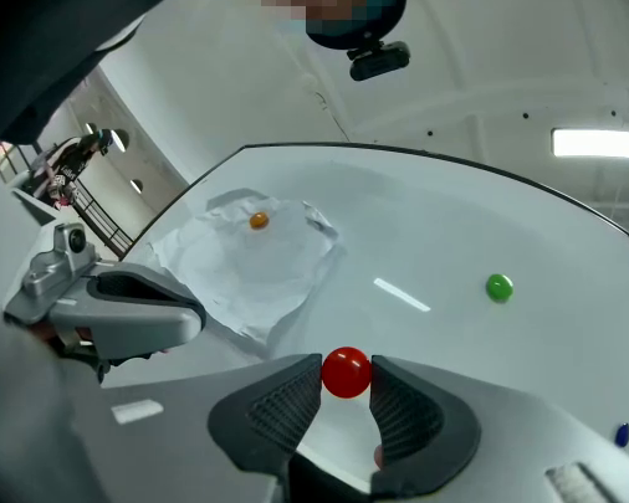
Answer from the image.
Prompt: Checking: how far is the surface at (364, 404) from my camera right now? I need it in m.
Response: 0.118 metres

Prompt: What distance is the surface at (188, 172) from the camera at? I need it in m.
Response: 2.288 metres

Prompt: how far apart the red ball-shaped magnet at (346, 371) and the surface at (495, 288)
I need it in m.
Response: 0.176 metres

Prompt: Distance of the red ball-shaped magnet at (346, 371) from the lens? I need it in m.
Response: 0.101 metres

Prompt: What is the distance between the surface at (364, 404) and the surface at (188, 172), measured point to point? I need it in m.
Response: 3.043 metres

